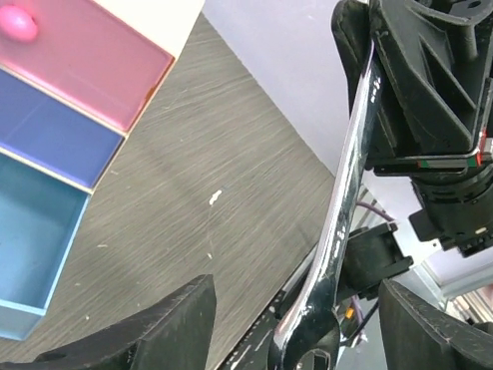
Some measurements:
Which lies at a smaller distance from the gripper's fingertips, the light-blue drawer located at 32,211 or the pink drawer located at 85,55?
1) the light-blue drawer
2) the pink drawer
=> 2) the pink drawer
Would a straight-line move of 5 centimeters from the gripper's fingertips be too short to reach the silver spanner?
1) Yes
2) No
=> 2) No
